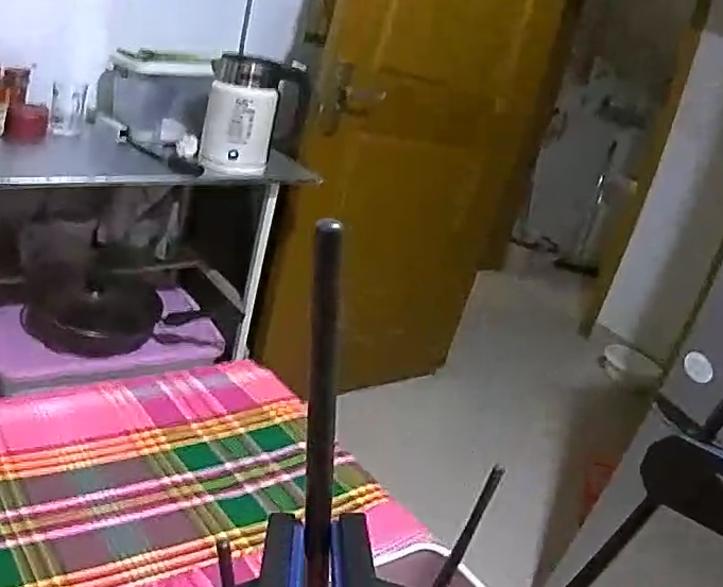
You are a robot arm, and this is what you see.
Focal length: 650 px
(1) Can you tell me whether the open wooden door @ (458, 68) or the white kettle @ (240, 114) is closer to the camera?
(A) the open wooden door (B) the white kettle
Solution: (B)
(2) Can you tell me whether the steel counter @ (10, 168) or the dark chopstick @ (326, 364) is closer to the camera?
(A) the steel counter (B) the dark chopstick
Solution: (B)
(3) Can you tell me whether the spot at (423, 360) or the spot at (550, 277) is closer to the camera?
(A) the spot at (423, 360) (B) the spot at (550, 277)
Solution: (A)
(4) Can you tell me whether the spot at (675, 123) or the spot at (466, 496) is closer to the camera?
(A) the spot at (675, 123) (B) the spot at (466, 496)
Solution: (B)
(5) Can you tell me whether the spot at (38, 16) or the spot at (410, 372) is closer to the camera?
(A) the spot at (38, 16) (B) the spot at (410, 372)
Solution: (A)
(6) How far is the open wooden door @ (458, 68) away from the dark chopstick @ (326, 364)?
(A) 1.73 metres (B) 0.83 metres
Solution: (A)
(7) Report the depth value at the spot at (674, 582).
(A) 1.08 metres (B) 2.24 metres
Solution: (A)
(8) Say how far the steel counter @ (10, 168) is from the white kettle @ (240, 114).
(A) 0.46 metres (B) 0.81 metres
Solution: (A)
